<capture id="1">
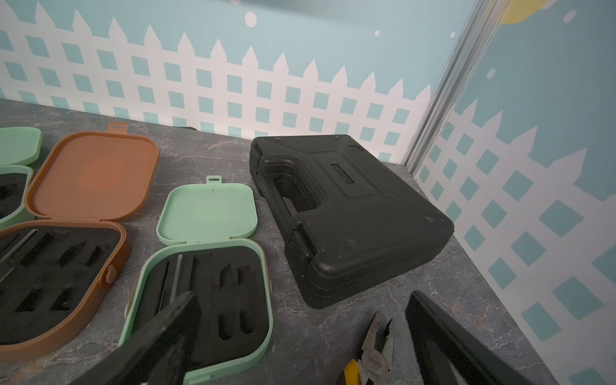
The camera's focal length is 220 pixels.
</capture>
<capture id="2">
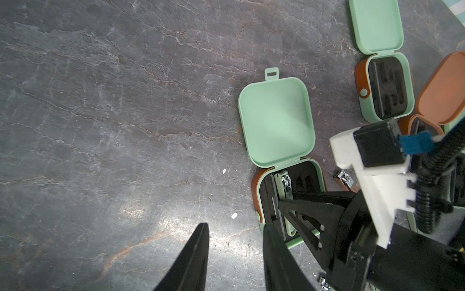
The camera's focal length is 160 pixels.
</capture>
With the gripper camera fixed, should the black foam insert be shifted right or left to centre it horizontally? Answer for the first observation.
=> Right.
